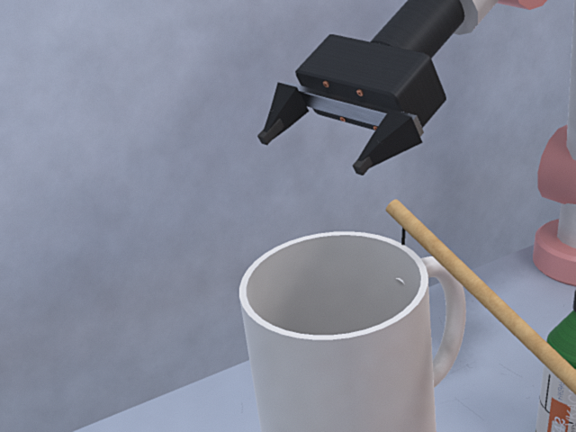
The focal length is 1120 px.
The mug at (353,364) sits 46.9 cm from the camera.
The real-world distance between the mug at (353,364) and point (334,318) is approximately 8.7 cm.
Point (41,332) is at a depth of 111.4 cm.
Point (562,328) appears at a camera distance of 88.7 cm.
